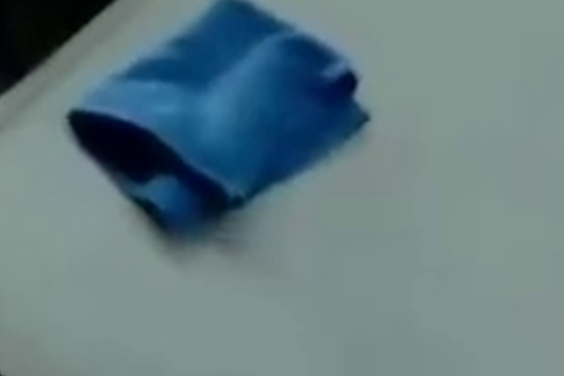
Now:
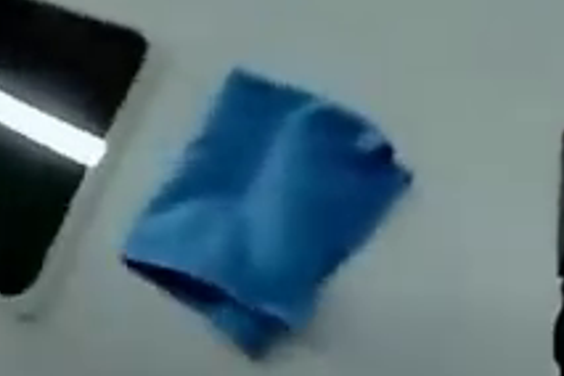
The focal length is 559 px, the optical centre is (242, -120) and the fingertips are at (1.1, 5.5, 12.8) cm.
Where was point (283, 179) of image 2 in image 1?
[246, 84]
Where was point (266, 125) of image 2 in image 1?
[243, 40]
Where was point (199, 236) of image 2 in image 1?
[158, 104]
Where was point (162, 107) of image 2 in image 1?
[152, 10]
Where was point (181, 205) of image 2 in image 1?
[146, 81]
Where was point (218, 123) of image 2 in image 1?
[200, 29]
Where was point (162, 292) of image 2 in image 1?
[100, 165]
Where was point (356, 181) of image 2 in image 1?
[314, 107]
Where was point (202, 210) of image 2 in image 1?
[165, 88]
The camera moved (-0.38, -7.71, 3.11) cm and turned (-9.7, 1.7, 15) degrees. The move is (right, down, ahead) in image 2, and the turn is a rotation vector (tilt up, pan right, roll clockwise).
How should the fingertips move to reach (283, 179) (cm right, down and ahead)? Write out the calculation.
In image 1: (246, 84)
Lens distortion: too large to triangulate
Depth by eye ≈ 19.9 cm
Right of the camera ≈ 1.6 cm
Down from the camera ≈ 11.9 cm
Offset = (right, down, depth) - fingertips = (1.6, 11.9, 19.9) - (1.1, 5.5, 12.8) = (0.5, 6.4, 7.1) cm
Between the fingers? no
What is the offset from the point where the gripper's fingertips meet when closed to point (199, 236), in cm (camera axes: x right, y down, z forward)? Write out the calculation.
In image 1: (158, 104)
Lens distortion: too large to triangulate
Depth by eye ≈ 17.7 cm
Right of the camera ≈ -1.6 cm
Down from the camera ≈ 13.3 cm
Offset = (right, down, depth) - fingertips = (-1.6, 13.3, 17.7) - (1.1, 5.5, 12.8) = (-2.7, 7.8, 4.9) cm
Between the fingers? no
